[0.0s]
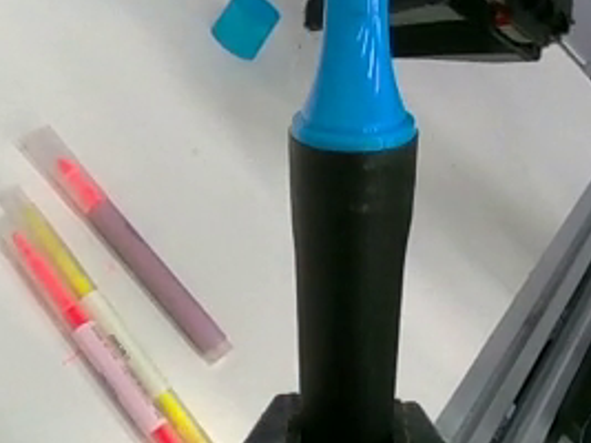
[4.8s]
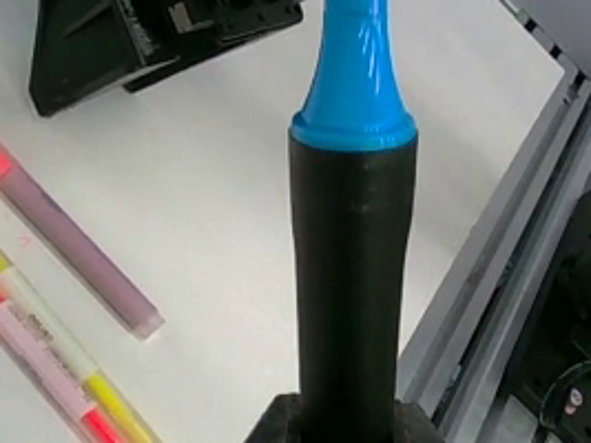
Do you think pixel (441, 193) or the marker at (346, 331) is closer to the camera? the marker at (346, 331)
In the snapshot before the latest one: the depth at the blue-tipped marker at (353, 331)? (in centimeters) 11.2 centimeters
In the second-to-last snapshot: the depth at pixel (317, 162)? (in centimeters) 10.5 centimeters
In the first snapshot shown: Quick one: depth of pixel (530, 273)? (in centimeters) 50.1 centimeters
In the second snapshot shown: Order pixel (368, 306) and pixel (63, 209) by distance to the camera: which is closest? pixel (368, 306)
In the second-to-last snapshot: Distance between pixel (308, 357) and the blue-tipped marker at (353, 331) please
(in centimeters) 0.9 centimeters
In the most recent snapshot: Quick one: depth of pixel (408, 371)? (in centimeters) 40.7 centimeters
